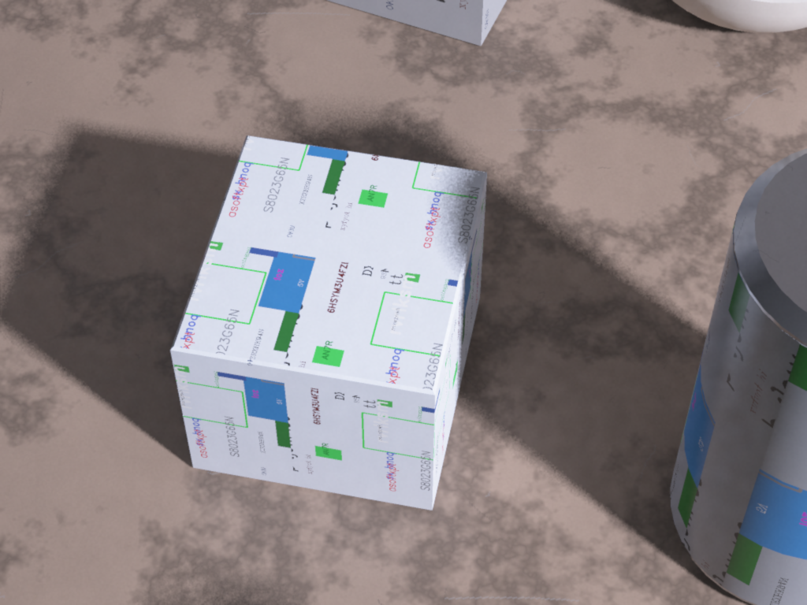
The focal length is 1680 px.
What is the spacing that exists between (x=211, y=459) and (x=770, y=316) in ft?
0.578

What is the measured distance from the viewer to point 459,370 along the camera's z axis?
485mm

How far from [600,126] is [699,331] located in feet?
0.286

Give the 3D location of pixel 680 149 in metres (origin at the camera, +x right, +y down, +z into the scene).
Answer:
(0.091, -0.050, 0.552)

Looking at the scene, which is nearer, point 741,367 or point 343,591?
point 741,367

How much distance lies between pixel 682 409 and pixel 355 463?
101mm

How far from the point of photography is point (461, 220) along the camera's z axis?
1.498 feet

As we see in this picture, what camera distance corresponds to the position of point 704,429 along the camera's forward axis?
0.419 m

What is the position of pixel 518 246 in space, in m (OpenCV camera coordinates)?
(0.036, -0.017, 0.527)

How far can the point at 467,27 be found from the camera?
0.575 metres

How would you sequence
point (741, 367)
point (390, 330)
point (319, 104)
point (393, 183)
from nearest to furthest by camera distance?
point (741, 367) < point (390, 330) < point (393, 183) < point (319, 104)

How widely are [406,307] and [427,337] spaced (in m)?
0.011

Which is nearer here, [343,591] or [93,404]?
[343,591]

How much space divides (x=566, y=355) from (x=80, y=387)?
144 mm

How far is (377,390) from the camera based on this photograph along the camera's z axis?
0.427 m

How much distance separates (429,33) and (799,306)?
25.4cm

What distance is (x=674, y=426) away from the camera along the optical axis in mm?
487

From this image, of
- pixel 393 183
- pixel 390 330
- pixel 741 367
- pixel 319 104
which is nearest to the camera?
pixel 741 367

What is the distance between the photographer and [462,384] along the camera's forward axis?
0.496 meters

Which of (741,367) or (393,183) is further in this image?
(393,183)

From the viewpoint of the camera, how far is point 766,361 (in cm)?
37.5

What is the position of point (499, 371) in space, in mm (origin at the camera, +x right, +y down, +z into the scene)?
(28, 20, 499)

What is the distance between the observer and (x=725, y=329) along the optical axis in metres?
0.389
